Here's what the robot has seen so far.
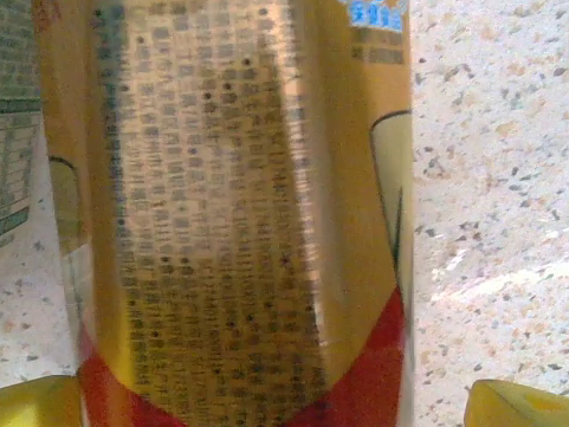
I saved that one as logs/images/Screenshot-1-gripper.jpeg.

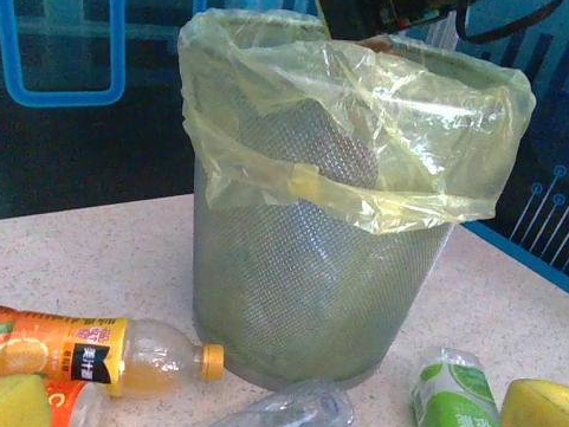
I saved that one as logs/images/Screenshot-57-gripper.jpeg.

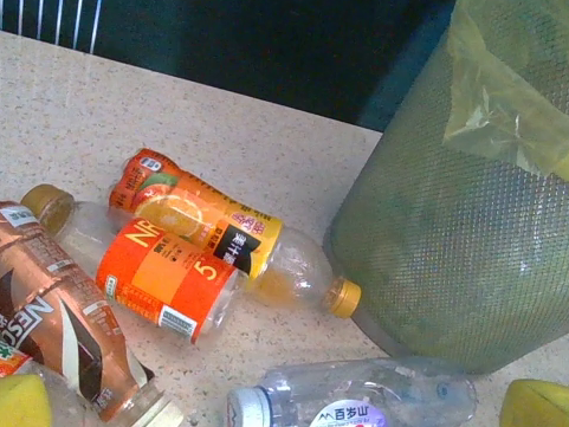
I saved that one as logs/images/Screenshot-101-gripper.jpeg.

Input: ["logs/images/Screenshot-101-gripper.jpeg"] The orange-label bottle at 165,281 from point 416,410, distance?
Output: It's about 18.6 centimeters.
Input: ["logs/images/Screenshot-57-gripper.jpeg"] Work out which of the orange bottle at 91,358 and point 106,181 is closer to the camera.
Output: That would be the orange bottle at 91,358.
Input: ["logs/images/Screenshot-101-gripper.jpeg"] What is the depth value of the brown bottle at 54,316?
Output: Approximately 23.7 centimeters.
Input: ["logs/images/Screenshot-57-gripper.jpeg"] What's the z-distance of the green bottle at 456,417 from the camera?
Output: 35.2 centimeters, roughly.
